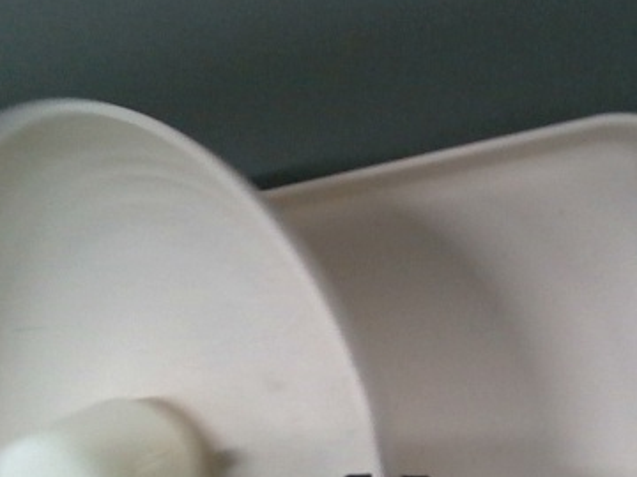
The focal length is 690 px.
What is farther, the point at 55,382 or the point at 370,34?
the point at 370,34

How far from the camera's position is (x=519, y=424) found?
0.20 metres

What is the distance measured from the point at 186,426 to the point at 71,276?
49 mm

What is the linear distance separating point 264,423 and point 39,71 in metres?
0.20

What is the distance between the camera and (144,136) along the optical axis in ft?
0.59

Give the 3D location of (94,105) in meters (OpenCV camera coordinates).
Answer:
(-0.085, -0.051, 0.281)

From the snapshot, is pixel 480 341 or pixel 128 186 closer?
pixel 128 186

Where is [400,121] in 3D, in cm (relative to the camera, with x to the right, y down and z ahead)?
(2.9, -4.0, 23.6)

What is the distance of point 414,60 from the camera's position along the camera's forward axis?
0.777 feet

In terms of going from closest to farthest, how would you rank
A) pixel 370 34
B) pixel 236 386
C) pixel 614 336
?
pixel 236 386
pixel 614 336
pixel 370 34

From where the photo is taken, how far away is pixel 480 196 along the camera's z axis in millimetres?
221

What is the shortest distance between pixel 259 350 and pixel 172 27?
0.16 meters

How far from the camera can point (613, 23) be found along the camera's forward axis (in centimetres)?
21.2

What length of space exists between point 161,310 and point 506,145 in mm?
117

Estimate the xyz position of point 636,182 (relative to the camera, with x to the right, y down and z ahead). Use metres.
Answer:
(0.097, -0.017, 0.200)

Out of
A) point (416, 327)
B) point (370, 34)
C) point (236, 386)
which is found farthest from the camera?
point (370, 34)

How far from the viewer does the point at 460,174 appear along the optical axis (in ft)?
0.74

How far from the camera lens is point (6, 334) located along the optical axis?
0.629 feet

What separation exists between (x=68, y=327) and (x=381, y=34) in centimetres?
14.0

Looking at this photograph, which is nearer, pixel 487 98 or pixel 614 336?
pixel 614 336

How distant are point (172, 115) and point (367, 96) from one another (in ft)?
0.26

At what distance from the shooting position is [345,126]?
0.24 metres

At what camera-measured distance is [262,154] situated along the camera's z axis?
25.5 cm
